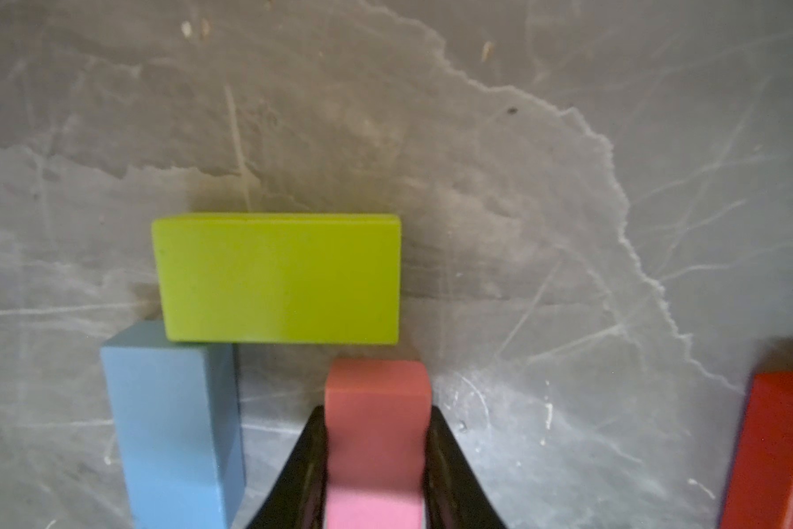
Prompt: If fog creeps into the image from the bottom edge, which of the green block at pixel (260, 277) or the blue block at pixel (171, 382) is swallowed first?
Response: the blue block

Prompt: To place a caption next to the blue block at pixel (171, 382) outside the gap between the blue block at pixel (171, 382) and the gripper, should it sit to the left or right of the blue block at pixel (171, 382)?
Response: left

